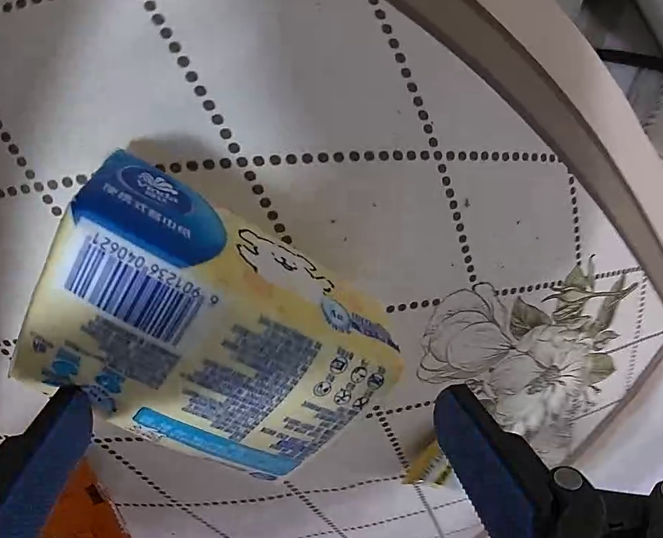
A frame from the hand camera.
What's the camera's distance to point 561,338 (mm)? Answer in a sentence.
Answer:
From where the picture was taken, point 561,338 is about 165 mm away.
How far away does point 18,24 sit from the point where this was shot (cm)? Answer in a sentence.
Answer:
The z-distance from the camera to point 18,24 is 6.8 cm.
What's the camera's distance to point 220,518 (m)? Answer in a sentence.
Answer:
Point 220,518 appears at a camera distance of 0.168 m.
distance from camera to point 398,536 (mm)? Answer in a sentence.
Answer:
Looking through the camera, point 398,536 is about 216 mm away.
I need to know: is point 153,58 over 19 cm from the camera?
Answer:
No.
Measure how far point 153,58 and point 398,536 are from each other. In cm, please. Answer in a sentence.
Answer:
The segment joining point 153,58 and point 398,536 has a length of 25.9 cm.
